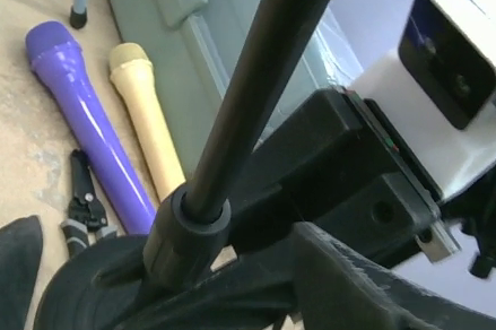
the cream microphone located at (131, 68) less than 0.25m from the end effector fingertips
no
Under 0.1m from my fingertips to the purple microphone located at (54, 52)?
no
